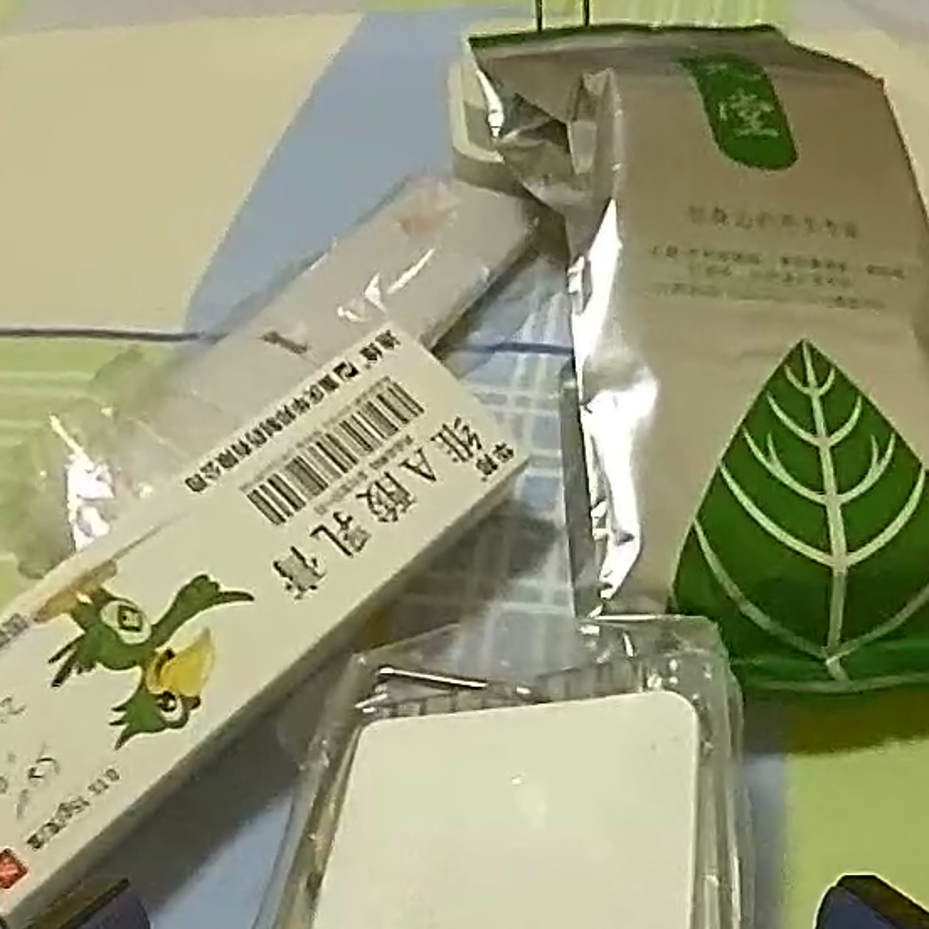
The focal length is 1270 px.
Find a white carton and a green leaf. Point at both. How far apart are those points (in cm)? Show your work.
White carton: at (120, 668), depth ~ 19.3 cm
Green leaf: at (830, 561), depth ~ 20.8 cm
Offset across the image ~ 11.7 cm
Depth offset = 20.8 - 19.3 = 1.5 cm
Straight-line distance = sqrt(offset across the image**2 + depth offset**2) = sqrt(11.7**2 + 1.5**2) = 11.8 cm
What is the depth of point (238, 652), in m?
0.199
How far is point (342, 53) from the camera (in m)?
0.380
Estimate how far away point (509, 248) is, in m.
0.294
